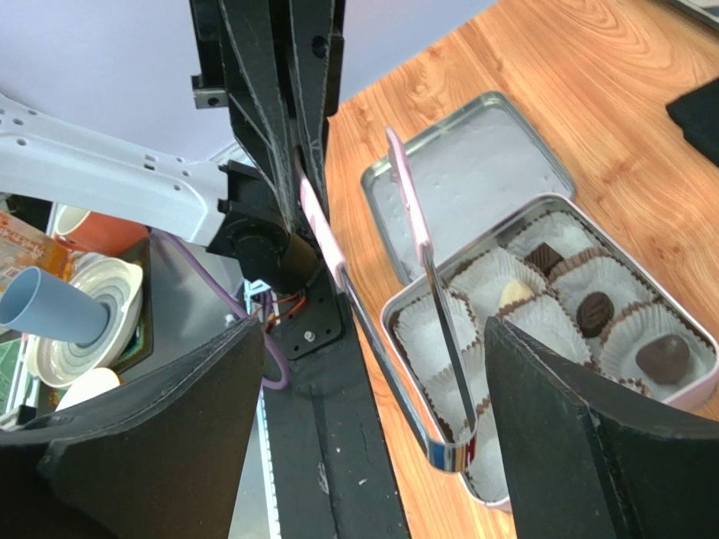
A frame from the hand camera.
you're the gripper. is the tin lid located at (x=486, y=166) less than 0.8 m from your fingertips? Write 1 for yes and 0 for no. 1
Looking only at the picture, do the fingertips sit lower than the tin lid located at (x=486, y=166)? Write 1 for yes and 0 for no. 1
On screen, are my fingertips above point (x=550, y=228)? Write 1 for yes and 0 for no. 0
